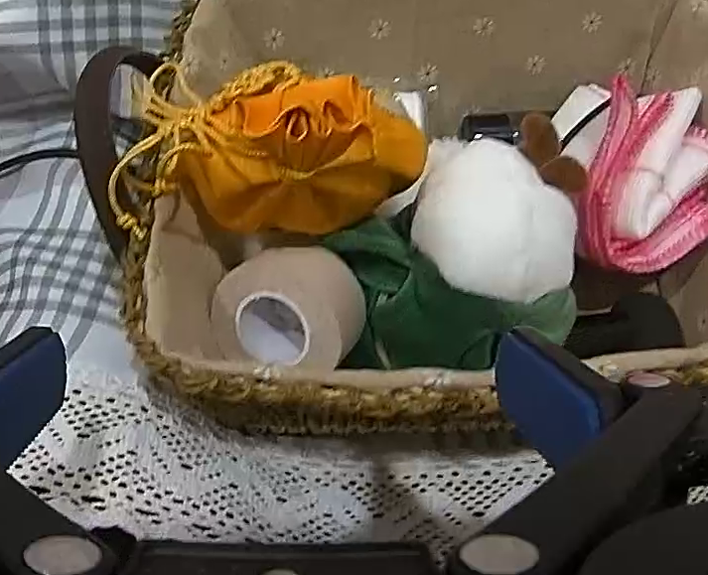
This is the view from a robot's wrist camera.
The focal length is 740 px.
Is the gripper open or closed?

The gripper is open.

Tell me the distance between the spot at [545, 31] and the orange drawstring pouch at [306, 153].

156 mm

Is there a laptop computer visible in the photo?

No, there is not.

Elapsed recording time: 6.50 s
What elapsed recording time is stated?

6.50 s

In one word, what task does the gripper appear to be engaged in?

Picking

